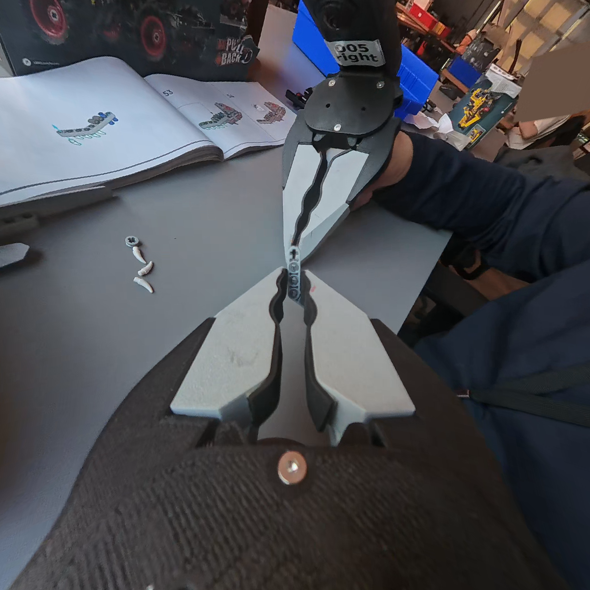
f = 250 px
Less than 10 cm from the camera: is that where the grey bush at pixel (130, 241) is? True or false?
False.
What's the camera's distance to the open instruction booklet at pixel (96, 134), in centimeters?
19.1 cm.
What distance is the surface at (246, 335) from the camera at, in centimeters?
8.7 cm.
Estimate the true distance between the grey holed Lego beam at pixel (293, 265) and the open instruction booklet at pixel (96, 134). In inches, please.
7.6 in.
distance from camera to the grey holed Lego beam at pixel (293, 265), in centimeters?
14.4 cm.
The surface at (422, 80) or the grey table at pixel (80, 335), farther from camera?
The surface at (422, 80).
